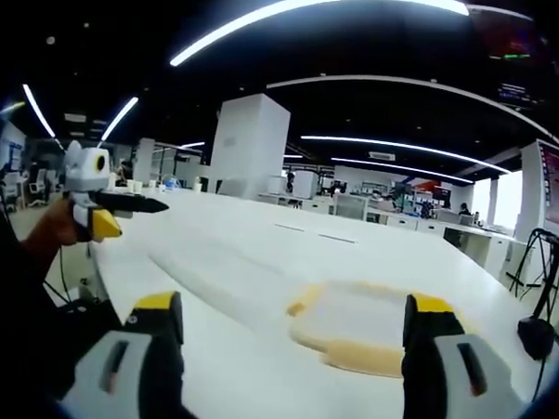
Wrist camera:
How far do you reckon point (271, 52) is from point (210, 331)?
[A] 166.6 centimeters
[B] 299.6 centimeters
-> B
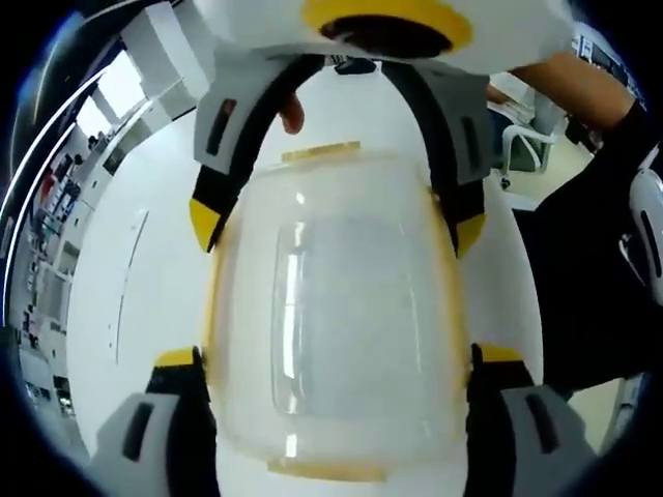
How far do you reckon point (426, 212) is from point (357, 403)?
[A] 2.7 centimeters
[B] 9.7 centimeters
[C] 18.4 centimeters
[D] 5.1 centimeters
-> C
